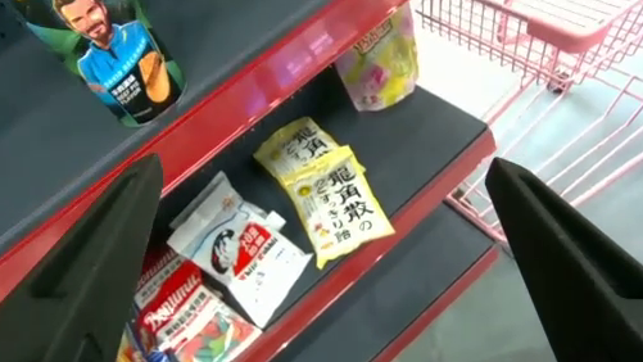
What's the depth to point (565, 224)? Point (565, 224) sits about 10.3 cm away.
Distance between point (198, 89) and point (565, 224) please My estimate is 27.7 cm.
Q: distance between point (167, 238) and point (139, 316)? That's roughly 14.7 cm.
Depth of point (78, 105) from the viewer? I'd estimate 35.6 cm.
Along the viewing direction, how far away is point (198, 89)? Estimated at 32.0 cm.
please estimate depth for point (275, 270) About 65.6 cm.
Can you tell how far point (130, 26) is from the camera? Its depth is about 27.4 cm.
